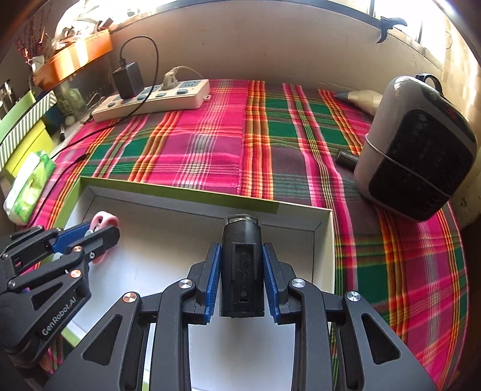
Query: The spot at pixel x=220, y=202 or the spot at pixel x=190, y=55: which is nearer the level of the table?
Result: spot at pixel x=220, y=202
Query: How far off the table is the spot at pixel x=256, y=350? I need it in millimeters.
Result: 0
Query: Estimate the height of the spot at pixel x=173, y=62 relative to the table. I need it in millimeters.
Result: 40
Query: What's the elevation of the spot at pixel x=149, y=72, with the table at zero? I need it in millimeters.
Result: 27
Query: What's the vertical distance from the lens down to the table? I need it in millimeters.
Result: 136
